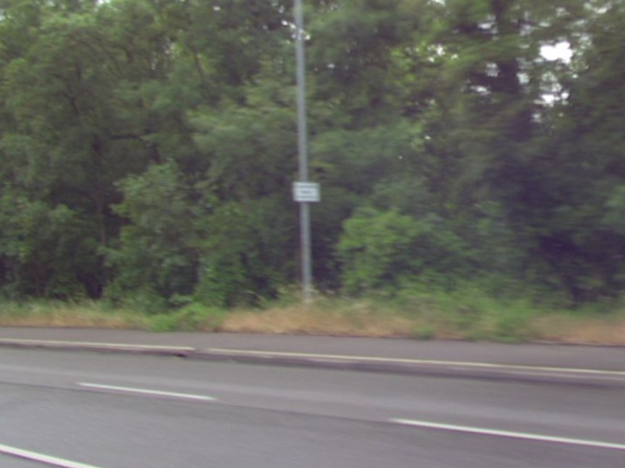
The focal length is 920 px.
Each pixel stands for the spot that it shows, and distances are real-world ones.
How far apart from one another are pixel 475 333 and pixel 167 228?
40.8 ft

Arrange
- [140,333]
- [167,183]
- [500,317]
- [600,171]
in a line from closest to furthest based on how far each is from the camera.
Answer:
[500,317] → [600,171] → [140,333] → [167,183]

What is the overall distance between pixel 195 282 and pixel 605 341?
46.0 feet

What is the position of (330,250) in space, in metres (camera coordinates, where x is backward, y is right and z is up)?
(-23.83, 0.54, -0.42)

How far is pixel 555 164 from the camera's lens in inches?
751

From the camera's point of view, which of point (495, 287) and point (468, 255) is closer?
point (495, 287)

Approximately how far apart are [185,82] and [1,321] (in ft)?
30.9

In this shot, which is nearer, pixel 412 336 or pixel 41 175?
pixel 412 336

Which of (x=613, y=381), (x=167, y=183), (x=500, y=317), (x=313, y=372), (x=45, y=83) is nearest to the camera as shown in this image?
(x=613, y=381)

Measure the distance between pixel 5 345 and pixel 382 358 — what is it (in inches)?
478

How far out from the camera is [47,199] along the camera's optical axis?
2989 centimetres

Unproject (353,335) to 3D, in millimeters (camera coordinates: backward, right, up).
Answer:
(-18436, 866, -1974)

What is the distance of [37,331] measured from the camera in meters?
27.5

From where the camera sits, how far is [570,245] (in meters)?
18.8

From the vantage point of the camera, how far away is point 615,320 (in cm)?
1488

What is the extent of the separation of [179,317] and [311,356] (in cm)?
793

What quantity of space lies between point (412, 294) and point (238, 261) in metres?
6.41

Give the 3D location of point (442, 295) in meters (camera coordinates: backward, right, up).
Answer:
(-20.13, 2.90, -1.33)

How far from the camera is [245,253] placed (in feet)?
81.0

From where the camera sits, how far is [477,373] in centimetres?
1243

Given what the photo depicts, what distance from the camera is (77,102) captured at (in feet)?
99.0

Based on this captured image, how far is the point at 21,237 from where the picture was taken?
1206 inches

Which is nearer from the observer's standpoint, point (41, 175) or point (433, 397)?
point (433, 397)
